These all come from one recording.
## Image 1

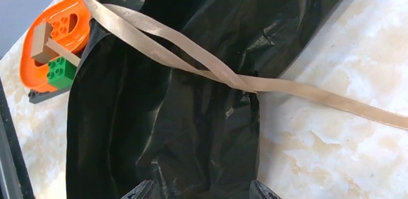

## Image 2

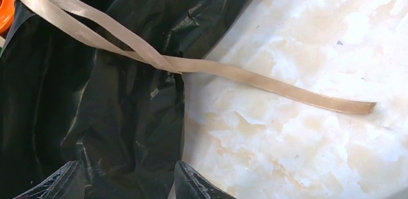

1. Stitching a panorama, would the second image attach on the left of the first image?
no
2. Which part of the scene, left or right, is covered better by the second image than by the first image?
right
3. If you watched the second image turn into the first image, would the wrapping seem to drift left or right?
right
